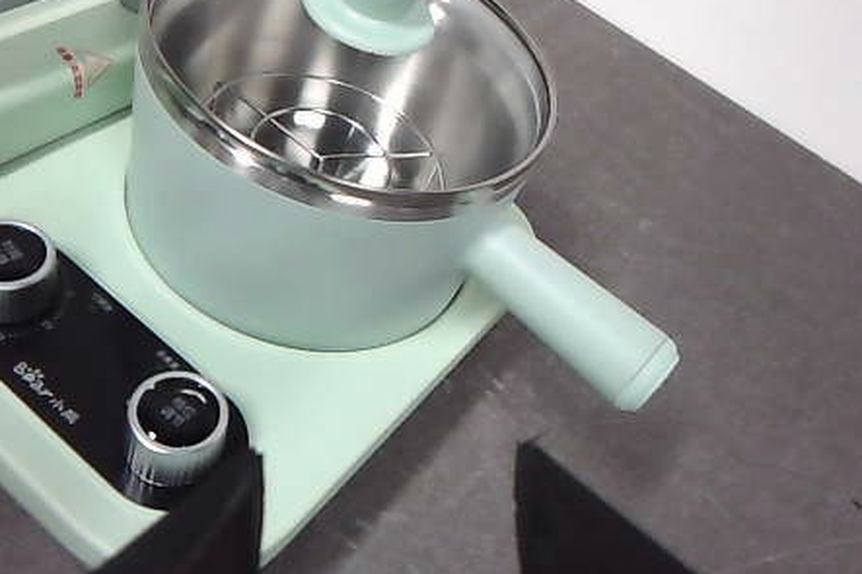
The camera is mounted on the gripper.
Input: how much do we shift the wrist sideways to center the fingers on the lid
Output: Looks like 5 millimetres left.
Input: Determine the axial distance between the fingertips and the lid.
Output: 211 millimetres ahead.
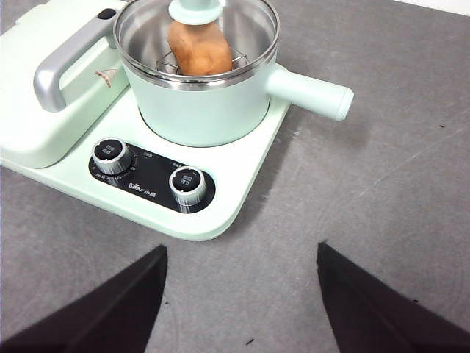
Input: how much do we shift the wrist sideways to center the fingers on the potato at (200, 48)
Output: Looks like 39 millimetres left.
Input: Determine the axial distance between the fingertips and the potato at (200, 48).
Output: 235 millimetres ahead.
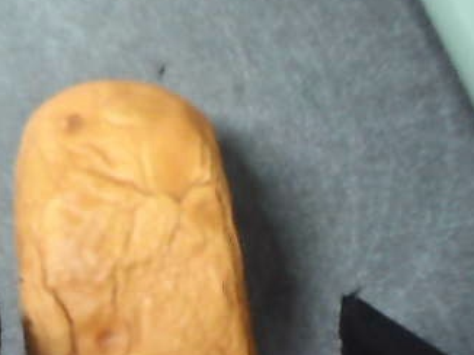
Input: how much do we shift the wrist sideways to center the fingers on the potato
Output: Looks like 7 millimetres left.
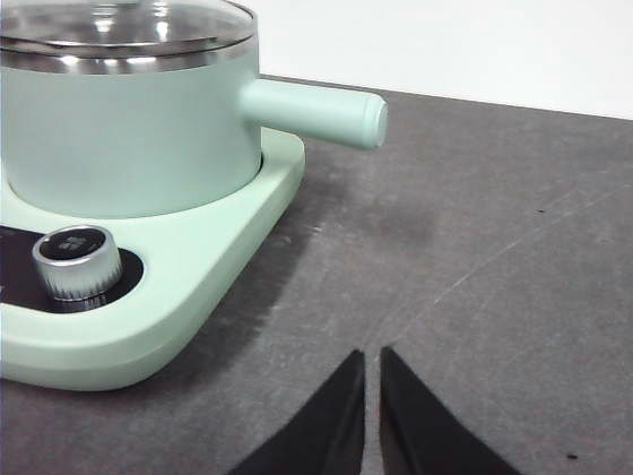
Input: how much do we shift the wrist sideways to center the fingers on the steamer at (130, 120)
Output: Looks like 120 millimetres left.
